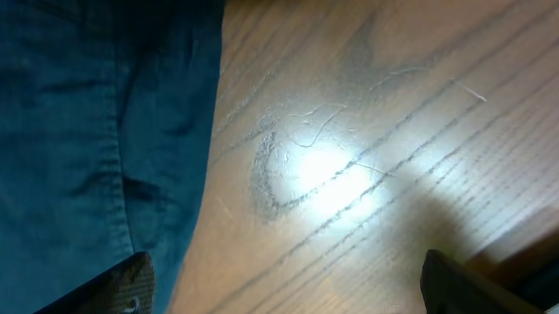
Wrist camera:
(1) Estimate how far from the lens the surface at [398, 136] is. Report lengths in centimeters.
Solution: 18.2 cm.
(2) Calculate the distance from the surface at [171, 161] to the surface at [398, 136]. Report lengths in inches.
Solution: 5.2 in.
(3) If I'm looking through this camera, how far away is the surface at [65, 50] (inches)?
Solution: 6.6 in.
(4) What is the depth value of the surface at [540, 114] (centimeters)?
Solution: 17.4 cm.
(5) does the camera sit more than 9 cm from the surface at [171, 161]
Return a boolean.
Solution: True
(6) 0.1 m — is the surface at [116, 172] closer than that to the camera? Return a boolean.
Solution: False
